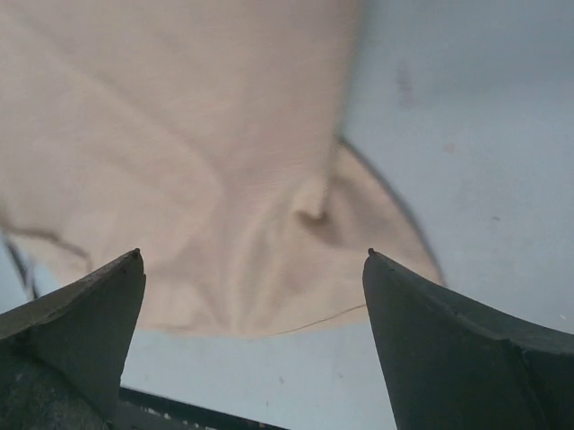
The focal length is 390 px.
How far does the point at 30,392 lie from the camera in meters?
0.070

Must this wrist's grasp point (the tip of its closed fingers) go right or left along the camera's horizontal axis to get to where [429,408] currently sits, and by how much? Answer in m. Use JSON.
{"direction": "right", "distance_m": 0.048}

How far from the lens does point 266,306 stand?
30.1cm

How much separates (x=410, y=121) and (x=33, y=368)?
0.191 meters

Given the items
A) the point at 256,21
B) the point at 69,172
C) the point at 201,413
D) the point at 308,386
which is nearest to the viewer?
the point at 256,21

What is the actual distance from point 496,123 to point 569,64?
0.034 m

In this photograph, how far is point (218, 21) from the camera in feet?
0.753

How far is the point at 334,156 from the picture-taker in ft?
0.753

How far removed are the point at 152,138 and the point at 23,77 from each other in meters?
0.158

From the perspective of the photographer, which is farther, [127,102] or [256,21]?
[127,102]

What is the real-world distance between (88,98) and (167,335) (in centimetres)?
23.3

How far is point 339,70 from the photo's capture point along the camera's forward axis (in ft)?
0.688

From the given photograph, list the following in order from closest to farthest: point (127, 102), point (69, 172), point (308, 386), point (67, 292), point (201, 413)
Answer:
point (67, 292)
point (127, 102)
point (308, 386)
point (69, 172)
point (201, 413)

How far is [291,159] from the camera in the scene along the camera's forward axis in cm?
24.2

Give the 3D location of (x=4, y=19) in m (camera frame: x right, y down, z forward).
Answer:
(-0.245, -0.171, 0.315)

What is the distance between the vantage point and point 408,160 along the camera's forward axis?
21.2 cm

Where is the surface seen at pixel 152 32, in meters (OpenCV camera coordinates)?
(-0.091, -0.123, 0.253)

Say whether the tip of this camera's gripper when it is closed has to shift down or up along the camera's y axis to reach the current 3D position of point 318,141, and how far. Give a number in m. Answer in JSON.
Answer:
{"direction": "up", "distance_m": 0.060}

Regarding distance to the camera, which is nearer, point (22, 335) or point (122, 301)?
point (22, 335)

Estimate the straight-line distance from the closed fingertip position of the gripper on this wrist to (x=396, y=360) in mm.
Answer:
62

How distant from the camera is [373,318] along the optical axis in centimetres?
13.8

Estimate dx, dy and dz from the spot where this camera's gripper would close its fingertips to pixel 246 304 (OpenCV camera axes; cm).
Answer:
(-2.0, 5.5, 16.1)

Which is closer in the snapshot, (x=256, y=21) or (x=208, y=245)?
(x=256, y=21)

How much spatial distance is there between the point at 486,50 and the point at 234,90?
0.138 meters

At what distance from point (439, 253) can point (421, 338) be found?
13.4 centimetres

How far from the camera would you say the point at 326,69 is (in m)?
0.213

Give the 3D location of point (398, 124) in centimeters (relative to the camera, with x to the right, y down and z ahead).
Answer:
(5.8, -4.7, 20.7)
